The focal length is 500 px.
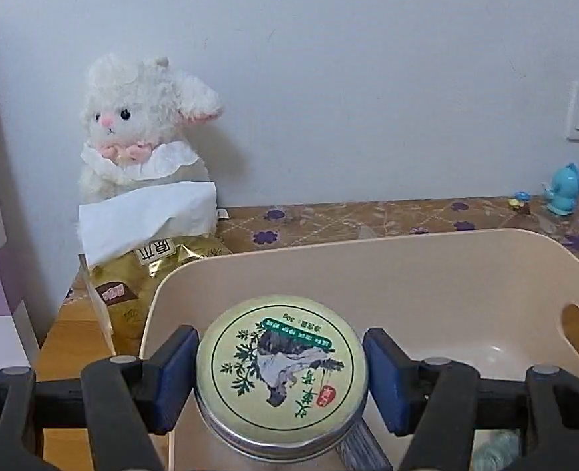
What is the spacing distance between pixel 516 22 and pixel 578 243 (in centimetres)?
29.2

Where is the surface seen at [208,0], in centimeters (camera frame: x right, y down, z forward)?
(-9.2, -26.6, 51.7)

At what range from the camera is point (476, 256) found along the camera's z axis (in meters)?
0.365

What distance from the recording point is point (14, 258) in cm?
66.4

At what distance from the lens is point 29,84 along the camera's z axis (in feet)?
1.782

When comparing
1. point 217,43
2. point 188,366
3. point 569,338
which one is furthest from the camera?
point 217,43

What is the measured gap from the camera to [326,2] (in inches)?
20.78

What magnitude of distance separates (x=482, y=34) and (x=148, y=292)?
0.491m

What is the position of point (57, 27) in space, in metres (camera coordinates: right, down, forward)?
(-0.278, -0.247, 0.513)

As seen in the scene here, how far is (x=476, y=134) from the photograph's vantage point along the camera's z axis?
2.040 feet

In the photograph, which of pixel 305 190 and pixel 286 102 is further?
pixel 305 190

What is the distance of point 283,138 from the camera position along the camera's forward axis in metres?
0.610

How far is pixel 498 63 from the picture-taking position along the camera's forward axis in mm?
574

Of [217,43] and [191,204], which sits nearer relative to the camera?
[191,204]

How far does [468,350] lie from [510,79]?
37.9 cm

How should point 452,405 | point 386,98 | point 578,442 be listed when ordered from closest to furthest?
point 578,442 < point 452,405 < point 386,98

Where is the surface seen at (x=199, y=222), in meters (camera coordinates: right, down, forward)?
(-0.081, -0.012, 0.445)

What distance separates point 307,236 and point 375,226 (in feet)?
0.285

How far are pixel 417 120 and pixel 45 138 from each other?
480 millimetres

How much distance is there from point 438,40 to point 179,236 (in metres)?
0.386

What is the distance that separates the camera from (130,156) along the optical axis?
19.19 inches

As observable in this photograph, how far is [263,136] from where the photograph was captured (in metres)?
0.607

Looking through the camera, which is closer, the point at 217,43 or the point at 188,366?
the point at 188,366
